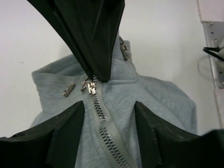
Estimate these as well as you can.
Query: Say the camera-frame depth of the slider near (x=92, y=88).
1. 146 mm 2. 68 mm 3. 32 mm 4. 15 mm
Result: 1.
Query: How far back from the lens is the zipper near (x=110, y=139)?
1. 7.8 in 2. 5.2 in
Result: 2.
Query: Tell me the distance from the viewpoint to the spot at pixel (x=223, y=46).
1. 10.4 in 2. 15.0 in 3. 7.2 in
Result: 2.
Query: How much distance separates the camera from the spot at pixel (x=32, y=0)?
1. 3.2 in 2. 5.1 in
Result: 2.
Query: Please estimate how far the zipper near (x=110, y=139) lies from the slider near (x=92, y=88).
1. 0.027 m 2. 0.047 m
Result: 2.
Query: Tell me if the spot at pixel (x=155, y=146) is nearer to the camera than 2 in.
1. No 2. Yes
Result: 1.
